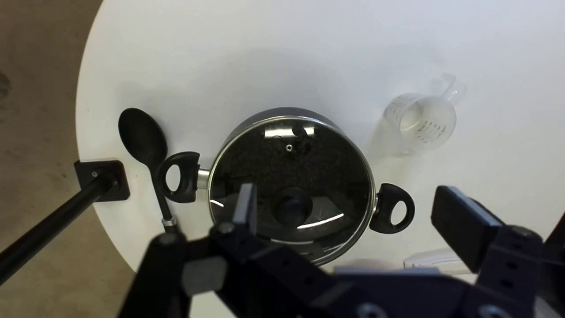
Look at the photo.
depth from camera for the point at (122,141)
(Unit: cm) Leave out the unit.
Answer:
52.8
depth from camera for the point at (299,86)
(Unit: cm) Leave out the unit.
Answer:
53.4
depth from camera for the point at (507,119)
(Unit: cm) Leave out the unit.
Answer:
55.7
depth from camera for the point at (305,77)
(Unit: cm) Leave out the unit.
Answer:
52.9
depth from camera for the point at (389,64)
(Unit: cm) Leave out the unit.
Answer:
52.3
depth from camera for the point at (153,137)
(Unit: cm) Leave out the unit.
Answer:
52.5
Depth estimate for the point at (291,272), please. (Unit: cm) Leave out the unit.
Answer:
8.7
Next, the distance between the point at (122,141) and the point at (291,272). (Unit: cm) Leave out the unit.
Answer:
51.8
